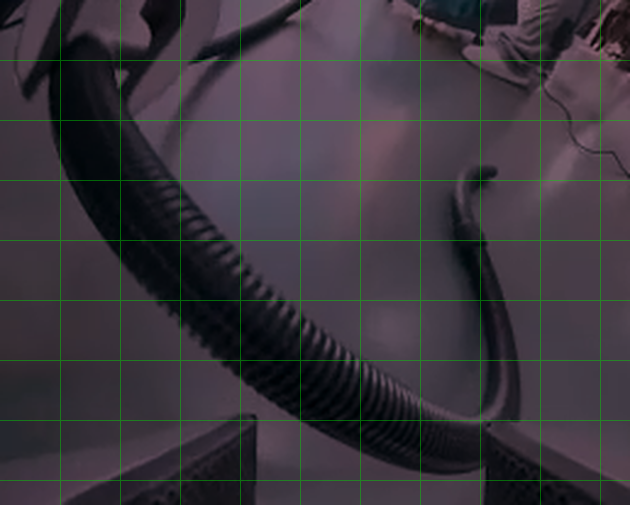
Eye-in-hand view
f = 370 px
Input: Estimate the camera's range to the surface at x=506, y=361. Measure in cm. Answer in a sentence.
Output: It's about 46.0 centimeters away.
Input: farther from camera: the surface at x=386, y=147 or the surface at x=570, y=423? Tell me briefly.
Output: Probably the surface at x=386, y=147.
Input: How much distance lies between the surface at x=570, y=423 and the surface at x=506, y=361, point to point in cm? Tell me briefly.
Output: About 16.9 centimeters.
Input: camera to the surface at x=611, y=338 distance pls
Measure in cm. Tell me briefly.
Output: Maybe 58.5 centimeters.
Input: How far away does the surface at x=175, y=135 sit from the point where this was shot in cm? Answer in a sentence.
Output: Its depth is about 59.6 centimeters.
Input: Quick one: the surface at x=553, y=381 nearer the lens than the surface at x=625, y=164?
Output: Yep
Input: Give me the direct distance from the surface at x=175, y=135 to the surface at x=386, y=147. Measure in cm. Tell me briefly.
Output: approx 40.2 centimeters
